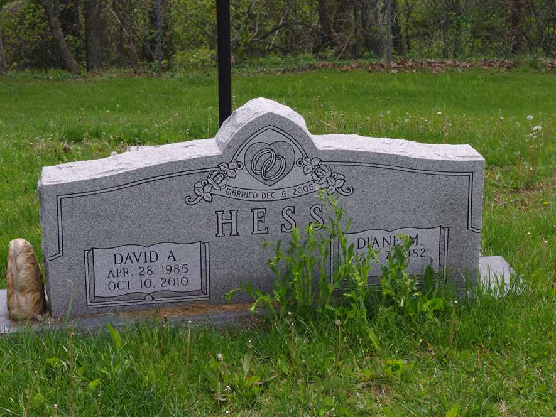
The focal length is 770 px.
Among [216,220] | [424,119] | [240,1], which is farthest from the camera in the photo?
[240,1]

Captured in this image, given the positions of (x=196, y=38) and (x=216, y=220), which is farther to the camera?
(x=196, y=38)

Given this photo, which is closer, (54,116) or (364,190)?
(364,190)

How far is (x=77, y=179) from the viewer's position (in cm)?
397

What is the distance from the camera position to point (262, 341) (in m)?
3.86

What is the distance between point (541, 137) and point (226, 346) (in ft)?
18.3

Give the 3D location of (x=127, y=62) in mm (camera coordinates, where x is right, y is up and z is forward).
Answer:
(-3875, 3770, 19755)

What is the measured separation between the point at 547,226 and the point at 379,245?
1.88 m

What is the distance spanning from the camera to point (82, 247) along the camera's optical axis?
406 cm

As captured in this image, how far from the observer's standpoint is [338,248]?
4338mm

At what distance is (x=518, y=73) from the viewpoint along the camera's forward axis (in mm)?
14509

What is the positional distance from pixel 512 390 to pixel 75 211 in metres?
2.33

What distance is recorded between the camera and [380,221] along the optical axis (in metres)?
4.34

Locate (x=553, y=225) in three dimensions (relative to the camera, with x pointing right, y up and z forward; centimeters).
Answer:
(202, -12, 564)

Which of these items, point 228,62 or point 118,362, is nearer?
point 118,362

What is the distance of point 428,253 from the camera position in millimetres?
4451

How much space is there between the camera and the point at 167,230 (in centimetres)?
413

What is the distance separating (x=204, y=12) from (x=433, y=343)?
16151mm

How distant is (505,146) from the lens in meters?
8.01

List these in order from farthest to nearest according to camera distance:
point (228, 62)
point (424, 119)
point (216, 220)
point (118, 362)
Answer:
point (424, 119) > point (228, 62) > point (216, 220) > point (118, 362)

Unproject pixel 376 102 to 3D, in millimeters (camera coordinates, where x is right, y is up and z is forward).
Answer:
(1497, 1616, 11644)

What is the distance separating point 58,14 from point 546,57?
11.0 metres

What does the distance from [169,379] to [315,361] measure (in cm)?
70
